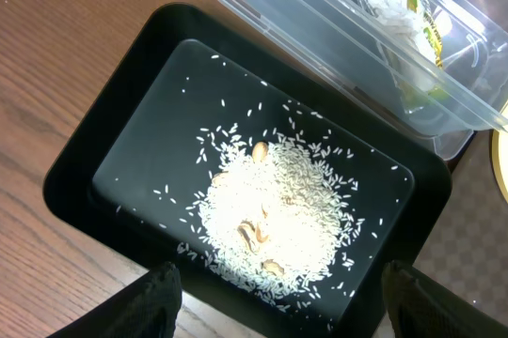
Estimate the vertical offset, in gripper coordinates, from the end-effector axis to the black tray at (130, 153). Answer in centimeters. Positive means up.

-3.0

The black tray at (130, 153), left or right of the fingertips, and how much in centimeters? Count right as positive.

-12.8

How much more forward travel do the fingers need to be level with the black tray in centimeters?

16.9

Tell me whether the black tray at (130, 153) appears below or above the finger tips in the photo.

above

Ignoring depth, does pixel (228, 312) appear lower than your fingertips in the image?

yes

